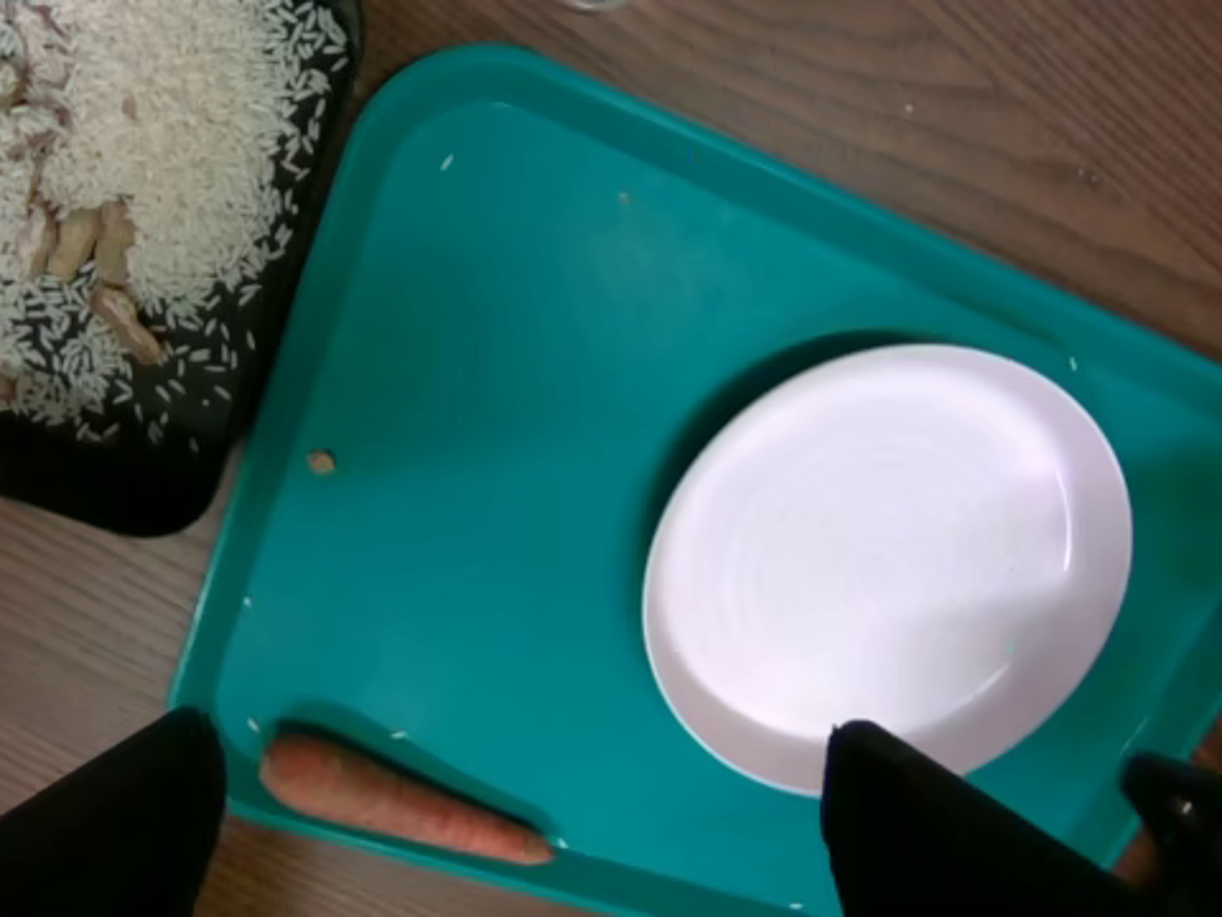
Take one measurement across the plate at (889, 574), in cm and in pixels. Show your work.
Physical size ≈ 20.2 cm
Edge pixels: (645, 598), (1131, 531)
Size in pixels = √((1131 - 645)² + (598 - 531)²) = 491 px
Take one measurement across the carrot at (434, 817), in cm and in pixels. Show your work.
Physical size ≈ 12.7 cm
Edge pixels: (264, 760), (551, 856)
Size in pixels = √((551 - 264)² + (856 - 760)²) = 303 px
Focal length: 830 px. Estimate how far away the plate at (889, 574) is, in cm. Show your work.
Depth = focal length · physical size / size in pixels = 830 · 20.2 / 491 = 34.1 cm
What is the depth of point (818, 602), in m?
0.33
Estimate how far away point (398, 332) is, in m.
0.29
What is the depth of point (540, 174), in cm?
27.8
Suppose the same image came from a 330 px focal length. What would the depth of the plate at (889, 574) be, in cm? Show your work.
Depth = focal length · physical size / size in pixels = 330 · 20.2 / 491 = 13.6 cm
